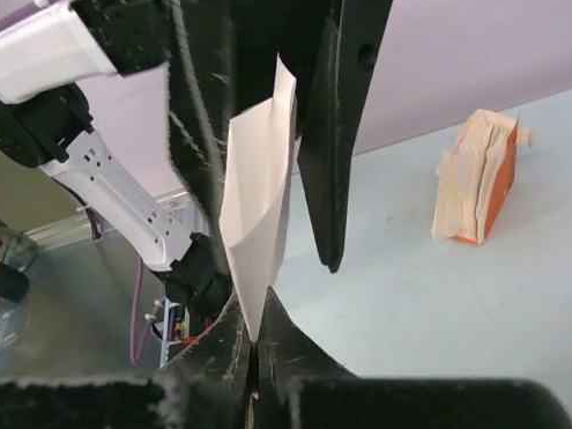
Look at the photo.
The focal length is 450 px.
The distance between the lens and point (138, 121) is 82.6 centimeters.
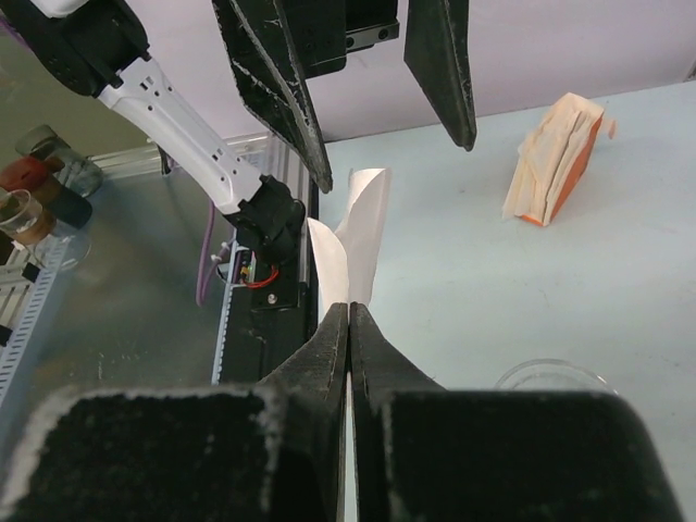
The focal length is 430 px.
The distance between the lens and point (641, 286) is 54.8 centimeters.
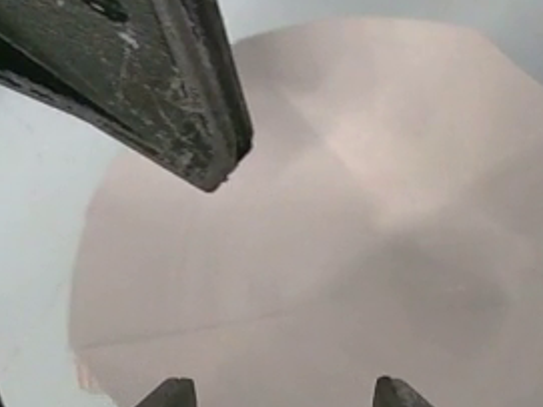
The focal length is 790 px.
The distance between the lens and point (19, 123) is 45.9 centimeters.
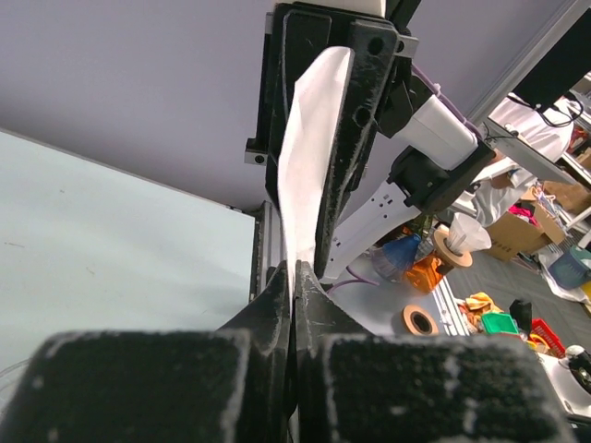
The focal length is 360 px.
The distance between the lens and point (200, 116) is 75.5 centimeters.
